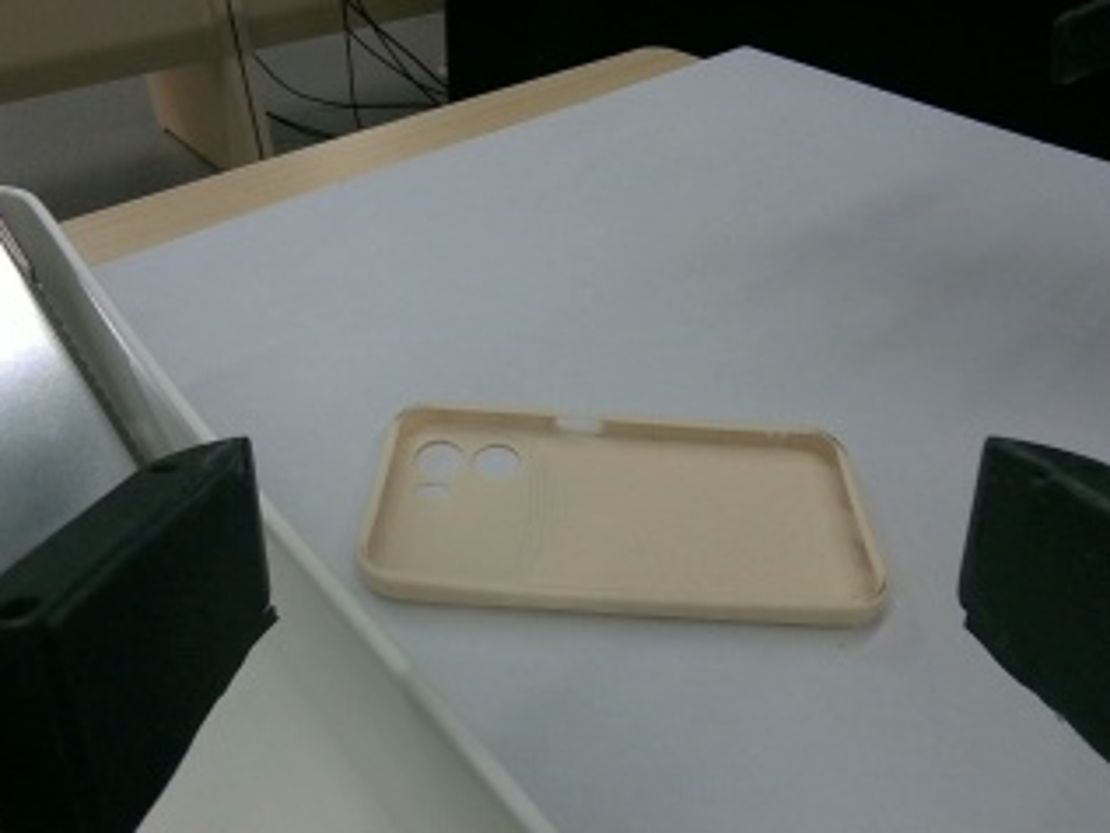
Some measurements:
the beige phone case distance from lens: 26 centimetres
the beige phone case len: 17 centimetres
